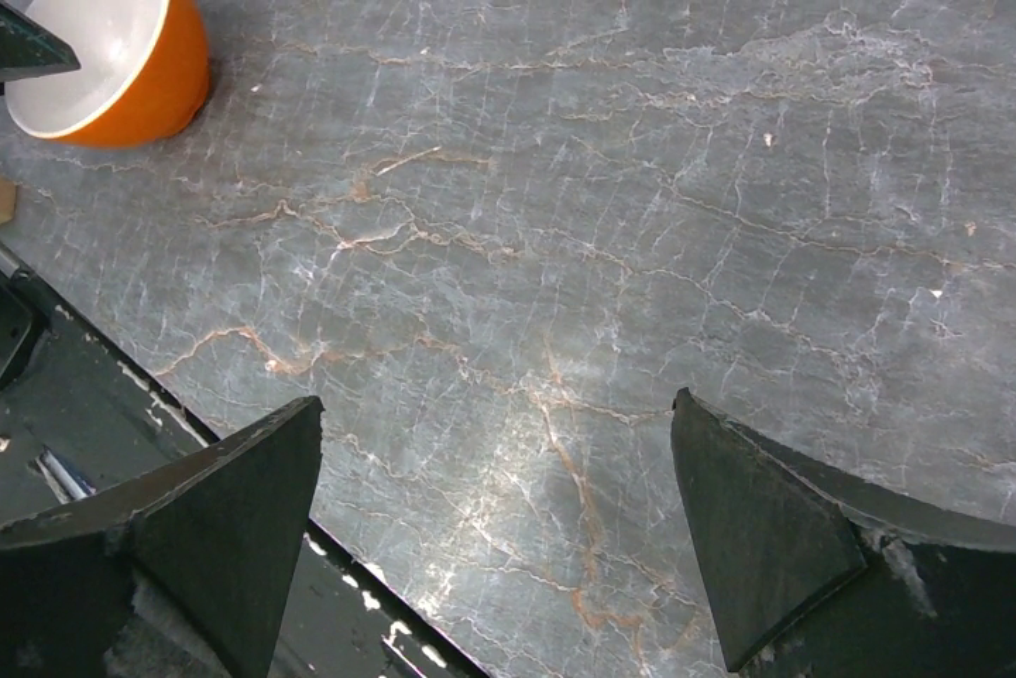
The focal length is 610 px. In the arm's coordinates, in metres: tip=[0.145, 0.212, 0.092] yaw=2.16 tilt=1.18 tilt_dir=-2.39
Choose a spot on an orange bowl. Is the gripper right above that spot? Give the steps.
Orange bowl: pixel (116, 105)
Going straight down, the gripper lands at: (581, 442)
Error right in the image ~ -0.206 m
Error up in the image ~ 0.161 m
Image right, in the arm's axes = (cos(yaw), sin(yaw)) = (cos(2.16), sin(2.16)) = (-0.556, 0.831)
Image up, in the arm's axes = (-sin(yaw), cos(yaw)) = (-0.831, -0.556)
Move = error right * image right + error up * image up = -0.206 * (-0.556, 0.831) + 0.161 * (-0.831, -0.556) = (-0.019, -0.261) m
Target = tip + move = (0.145, 0.212) + (-0.019, -0.261) = (0.126, -0.049) m
Distance to move = sqrt((-0.019)**2 + (-0.261)**2) = 0.262 m
Lined up (within 0.02 m)? 0.262 >= 0.02, so no
